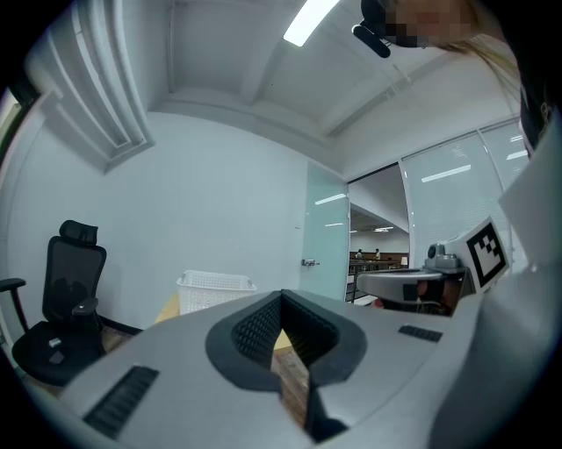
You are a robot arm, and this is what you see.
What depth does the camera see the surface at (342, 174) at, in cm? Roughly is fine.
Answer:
approximately 209cm
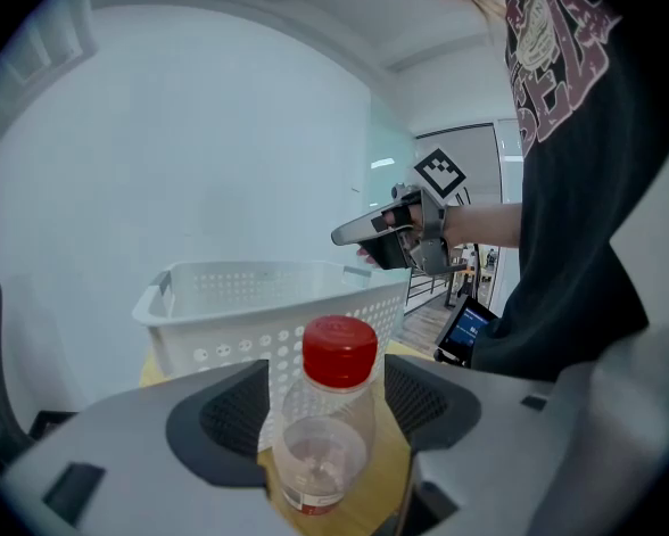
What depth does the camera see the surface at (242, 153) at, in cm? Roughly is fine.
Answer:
approximately 68cm
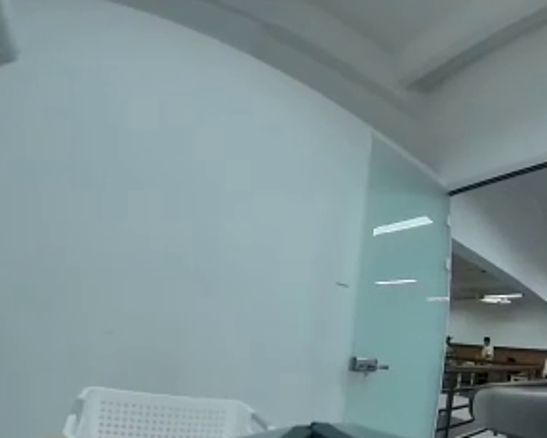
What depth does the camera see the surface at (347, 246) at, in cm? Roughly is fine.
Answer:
approximately 148cm
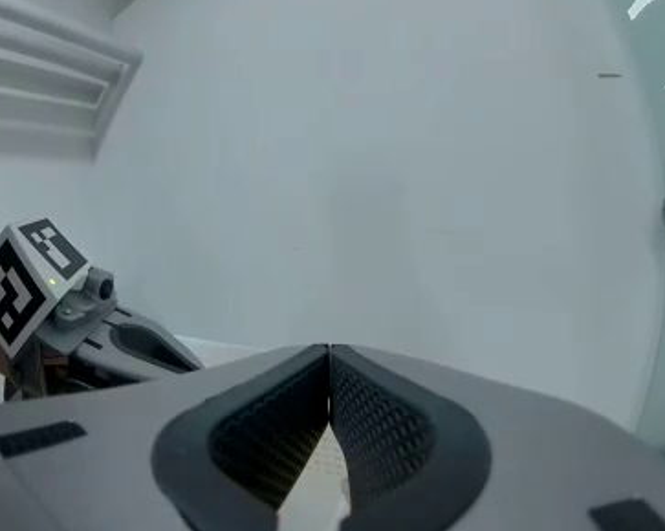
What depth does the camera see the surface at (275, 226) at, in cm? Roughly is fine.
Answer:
approximately 88cm
